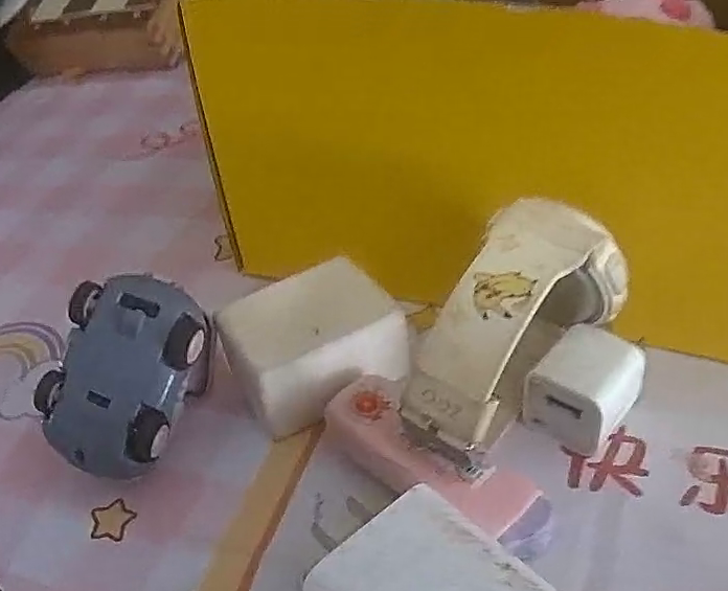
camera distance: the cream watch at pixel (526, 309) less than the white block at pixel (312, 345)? Yes
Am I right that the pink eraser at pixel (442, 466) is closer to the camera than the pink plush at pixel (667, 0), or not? Yes
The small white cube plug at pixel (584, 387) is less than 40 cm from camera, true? Yes
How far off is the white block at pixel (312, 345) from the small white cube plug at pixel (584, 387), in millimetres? About 82 mm
